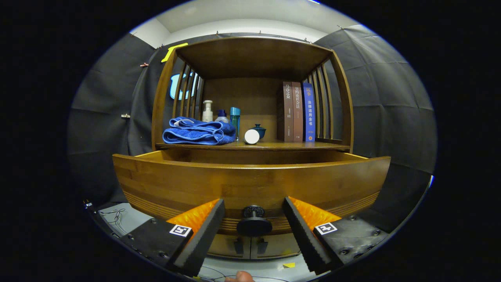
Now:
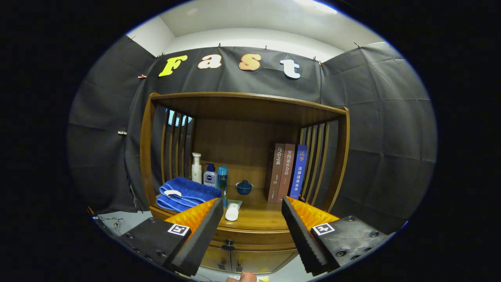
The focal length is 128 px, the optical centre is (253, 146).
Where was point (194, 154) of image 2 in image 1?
[205, 101]
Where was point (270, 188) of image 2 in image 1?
[285, 125]
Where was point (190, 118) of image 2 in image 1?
[200, 78]
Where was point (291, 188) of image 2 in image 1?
[305, 123]
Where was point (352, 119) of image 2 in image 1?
[348, 80]
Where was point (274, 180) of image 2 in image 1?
[287, 114]
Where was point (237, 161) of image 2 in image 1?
[247, 111]
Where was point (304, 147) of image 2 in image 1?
[308, 85]
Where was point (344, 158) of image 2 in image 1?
[343, 76]
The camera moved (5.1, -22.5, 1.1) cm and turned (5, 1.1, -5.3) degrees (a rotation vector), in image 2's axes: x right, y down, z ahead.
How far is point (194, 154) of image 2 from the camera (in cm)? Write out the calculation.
Same point in image 1: (205, 101)
Lens distortion: too large to triangulate
Depth ~ 47.1 cm
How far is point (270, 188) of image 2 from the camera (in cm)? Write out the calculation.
Same point in image 1: (285, 125)
Lens distortion: too large to triangulate
Depth ~ 45.1 cm
